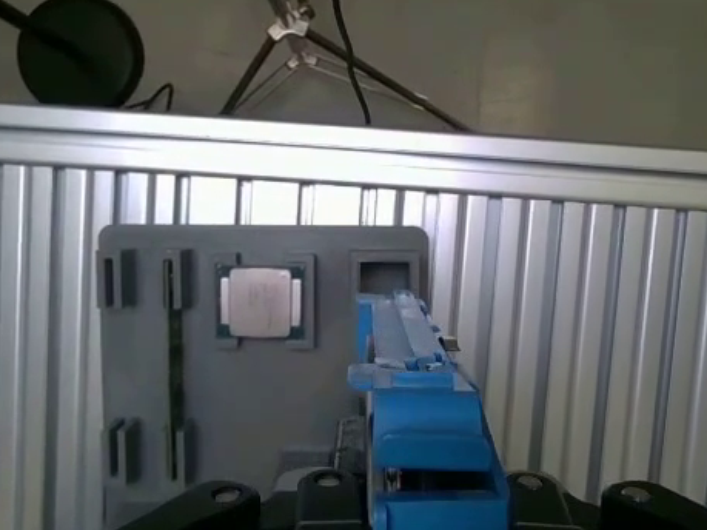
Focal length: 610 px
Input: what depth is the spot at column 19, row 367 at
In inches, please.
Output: 15.4 in
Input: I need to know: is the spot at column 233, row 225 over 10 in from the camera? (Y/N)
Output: Y
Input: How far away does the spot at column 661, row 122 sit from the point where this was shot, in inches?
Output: 46.1 in
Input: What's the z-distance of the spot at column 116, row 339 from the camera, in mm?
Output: 384 mm
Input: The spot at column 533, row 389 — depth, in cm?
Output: 39.1 cm
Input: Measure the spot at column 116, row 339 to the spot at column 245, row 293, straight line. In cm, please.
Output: 9.1 cm
